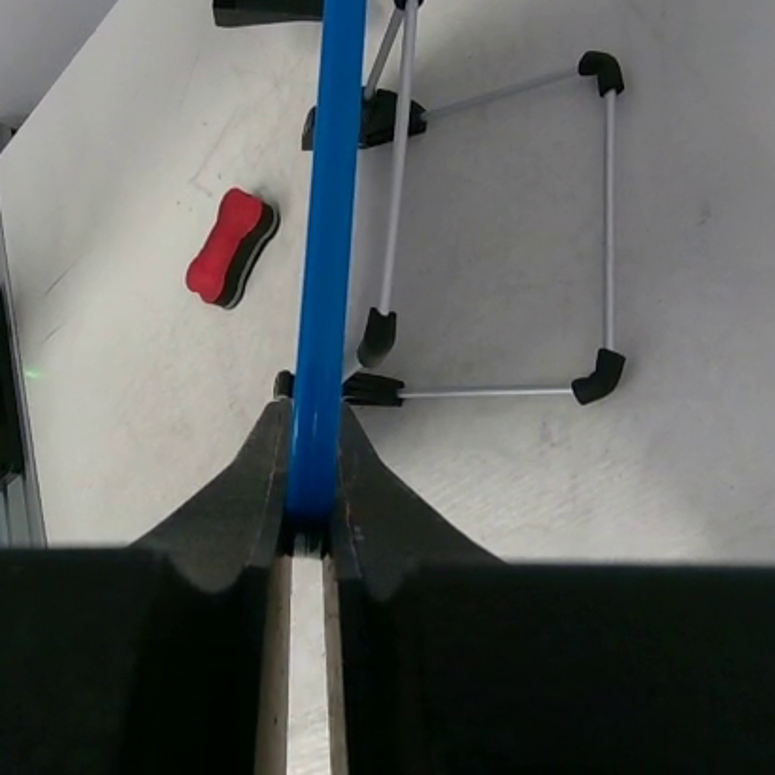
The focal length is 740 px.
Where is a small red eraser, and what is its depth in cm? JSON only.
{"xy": [247, 223], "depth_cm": 45.1}
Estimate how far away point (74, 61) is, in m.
0.682
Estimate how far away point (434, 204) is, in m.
0.387
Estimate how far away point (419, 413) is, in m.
0.368
